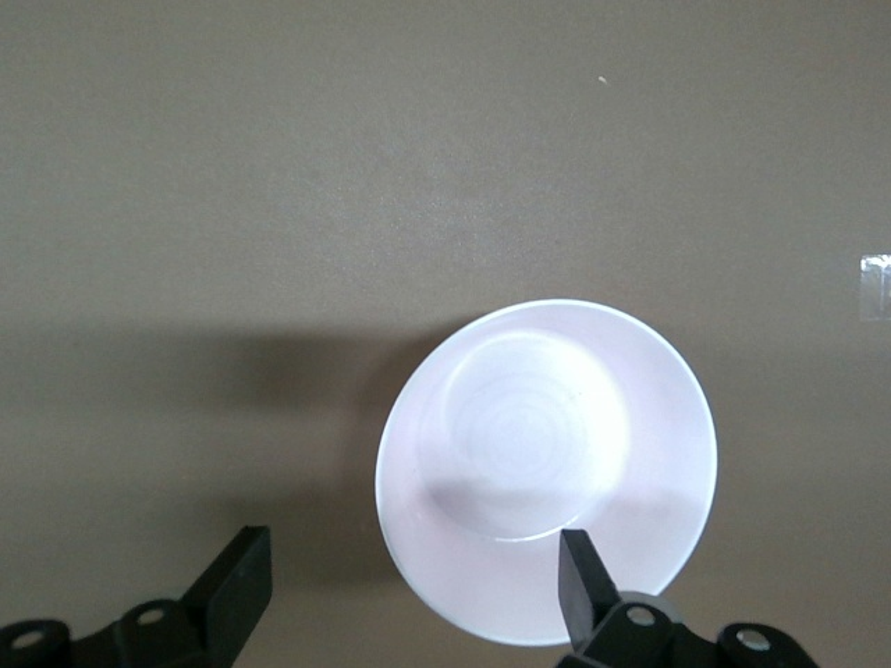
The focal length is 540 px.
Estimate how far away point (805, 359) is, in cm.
24.3
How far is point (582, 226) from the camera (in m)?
0.221
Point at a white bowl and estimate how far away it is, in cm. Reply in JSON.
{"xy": [554, 416], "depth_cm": 22.2}
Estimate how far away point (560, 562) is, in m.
0.149
